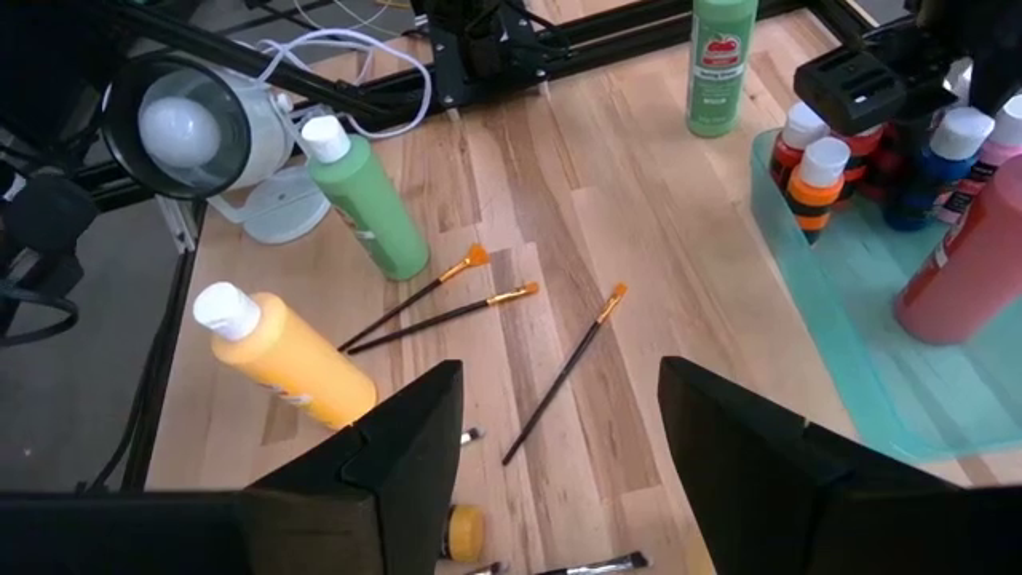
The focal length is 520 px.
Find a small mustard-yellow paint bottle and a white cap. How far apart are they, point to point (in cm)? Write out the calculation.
Small mustard-yellow paint bottle: pixel (267, 344), depth ≈ 30.7 cm
White cap: pixel (225, 310), depth ≈ 29.1 cm
Offset across the image ≈ 2.6 cm
Depth offset = 30.7 - 29.1 = 1.6 cm
Total distance = √(offset across the image² + depth offset²) = √(2.6² + 1.6²) = 3.1 cm
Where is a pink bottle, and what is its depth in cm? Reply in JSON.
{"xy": [963, 286], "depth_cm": 30.7}
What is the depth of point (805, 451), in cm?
6.6
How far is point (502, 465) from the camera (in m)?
0.37
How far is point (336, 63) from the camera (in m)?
0.70
